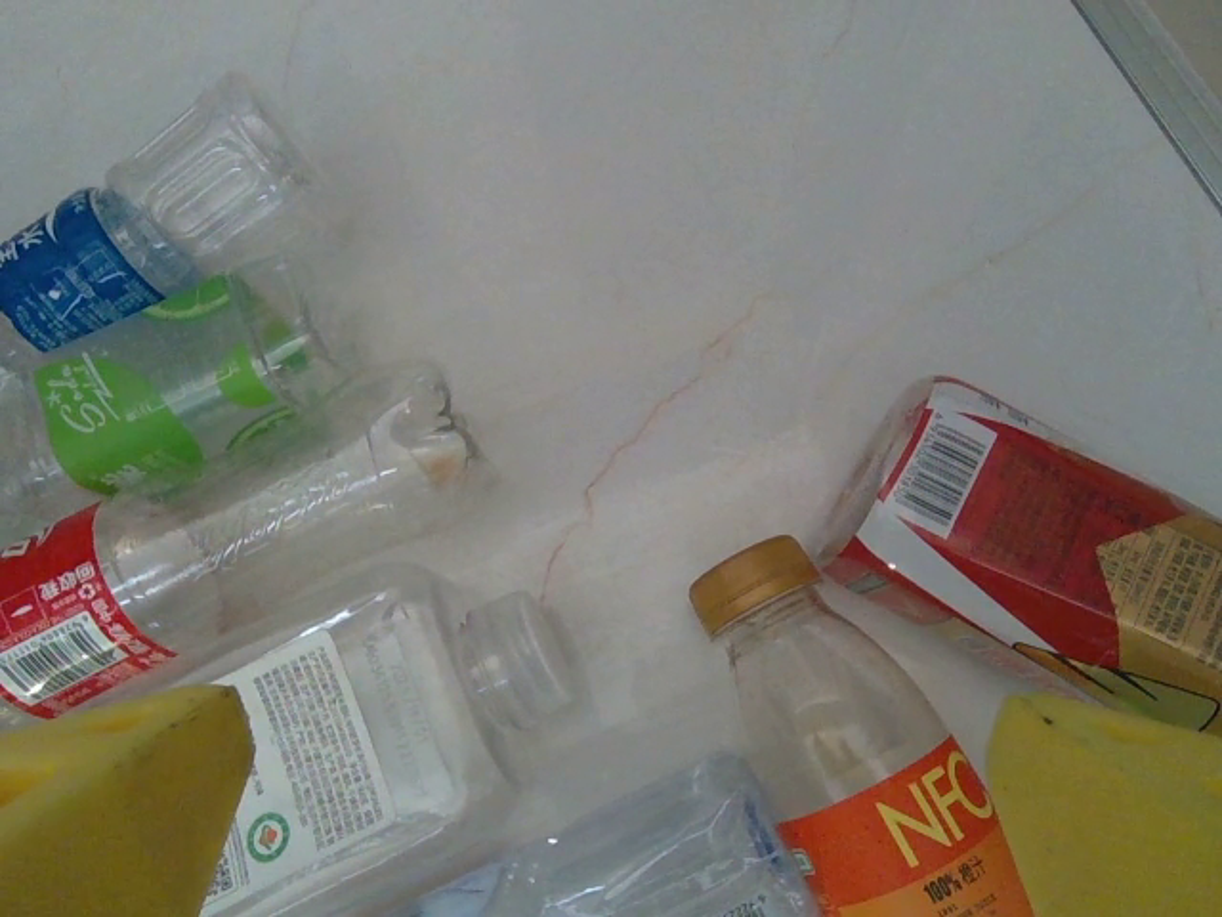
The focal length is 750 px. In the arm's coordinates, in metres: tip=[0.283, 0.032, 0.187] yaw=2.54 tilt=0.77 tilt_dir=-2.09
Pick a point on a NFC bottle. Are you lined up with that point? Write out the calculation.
NFC bottle: at (841, 726)
Spot straight below the gripper: (655, 706)
Gap right in the picture ~ 0.054 m
Gap up in the picture ~ -0.004 m
Picture right, in the arm's axes = (cos(yaw), sin(yaw)) = (cos(2.54), sin(2.54)) = (-0.824, 0.566)
Picture up, in the arm's axes = (-sin(yaw), cos(yaw)) = (-0.566, -0.824)
Move = gap right * picture right + gap up * picture up = 0.054 * (-0.824, 0.566) + (-0.004) * (-0.566, -0.824) = (-0.042, 0.034) m
Goal = tip + move = (0.283, 0.032) + (-0.042, 0.034) = (0.241, 0.066) m
Distance to move = sqrt((-0.042)**2 + 0.034**2) = 0.054 m
Lined up (within 0.02 m)? 0.054 >= 0.02, so no
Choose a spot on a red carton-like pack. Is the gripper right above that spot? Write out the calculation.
Red carton-like pack: at (1041, 526)
Spot straight below the gripper: (655, 706)
Gap right in the picture ~ 0.108 m
Gap up in the picture ~ 0.048 m
Picture right, in the arm's axes = (cos(yaw), sin(yaw)) = (cos(2.54), sin(2.54)) = (-0.824, 0.566)
Picture up, in the arm's axes = (-sin(yaw), cos(yaw)) = (-0.566, -0.824)
Move = gap right * picture right + gap up * picture up = 0.108 * (-0.824, 0.566) + 0.048 * (-0.566, -0.824) = (-0.116, 0.022) m
Goal = tip + move = (0.283, 0.032) + (-0.116, 0.022) = (0.167, 0.054) m
Distance to move = sqrt((-0.116)**2 + 0.022**2) = 0.118 m
Lined up (within 0.02 m)? 0.118 >= 0.02, so no
